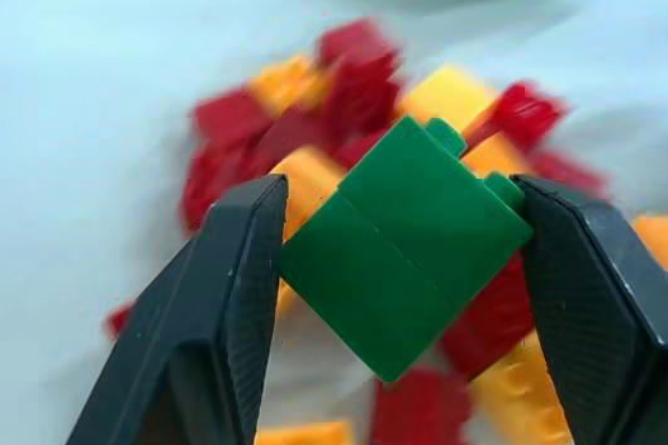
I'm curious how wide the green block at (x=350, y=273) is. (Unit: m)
approximately 0.019 metres

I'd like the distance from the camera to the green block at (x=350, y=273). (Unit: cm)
approximately 9.4 centimetres

